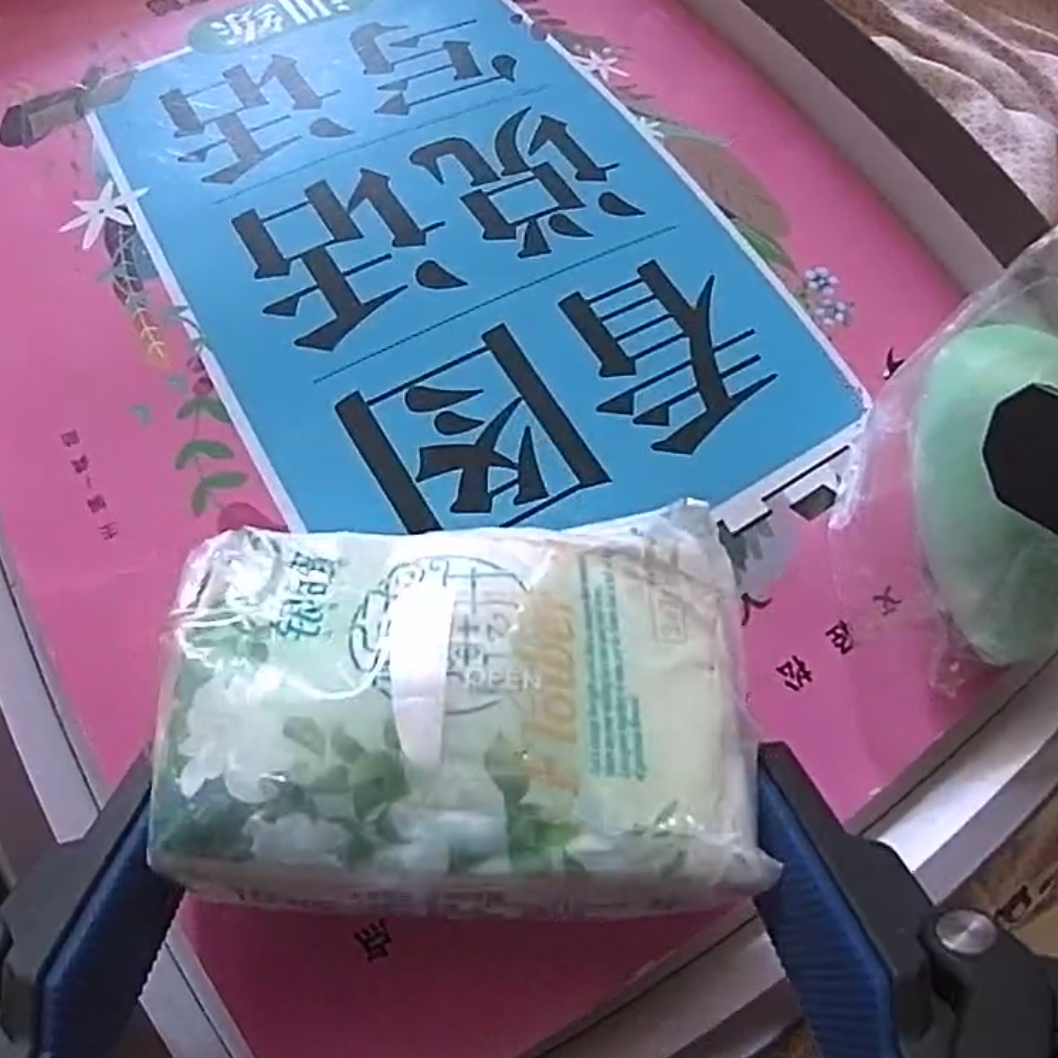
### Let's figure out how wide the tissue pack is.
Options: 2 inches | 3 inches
2 inches

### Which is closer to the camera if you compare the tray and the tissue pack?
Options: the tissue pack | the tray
the tissue pack

